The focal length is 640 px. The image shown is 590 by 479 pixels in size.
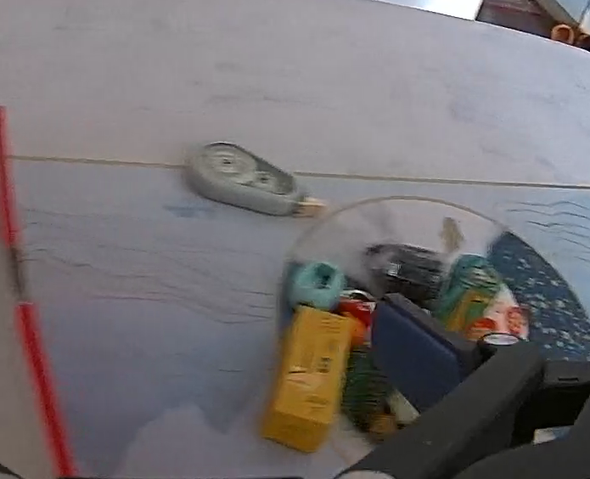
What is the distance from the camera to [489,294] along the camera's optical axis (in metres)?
0.37

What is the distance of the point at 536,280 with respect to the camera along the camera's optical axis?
0.46 meters

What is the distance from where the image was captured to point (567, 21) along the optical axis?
2660 millimetres

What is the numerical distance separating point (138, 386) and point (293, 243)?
0.15 m

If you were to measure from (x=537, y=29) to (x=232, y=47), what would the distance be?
2488mm

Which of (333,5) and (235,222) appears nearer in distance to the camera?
(235,222)

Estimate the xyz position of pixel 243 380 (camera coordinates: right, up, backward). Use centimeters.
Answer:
(-2.7, -7.8, -34.2)

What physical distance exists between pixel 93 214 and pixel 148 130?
95 mm

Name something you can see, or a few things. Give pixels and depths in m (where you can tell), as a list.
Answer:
- grey tape dispenser (243, 178): 0.426 m
- yellow box (306, 381): 0.315 m
- round plate (407, 230)

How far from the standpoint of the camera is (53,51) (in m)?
0.49

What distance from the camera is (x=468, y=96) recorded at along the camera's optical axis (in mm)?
604

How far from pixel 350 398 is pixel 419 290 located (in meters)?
0.08

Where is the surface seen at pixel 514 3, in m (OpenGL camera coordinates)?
(1.069, 1.051, -2.715)

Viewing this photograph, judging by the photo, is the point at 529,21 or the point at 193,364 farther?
the point at 529,21

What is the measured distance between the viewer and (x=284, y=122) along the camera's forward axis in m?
0.50

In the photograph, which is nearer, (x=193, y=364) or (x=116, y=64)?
(x=193, y=364)

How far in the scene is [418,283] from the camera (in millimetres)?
384

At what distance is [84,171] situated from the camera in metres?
0.41
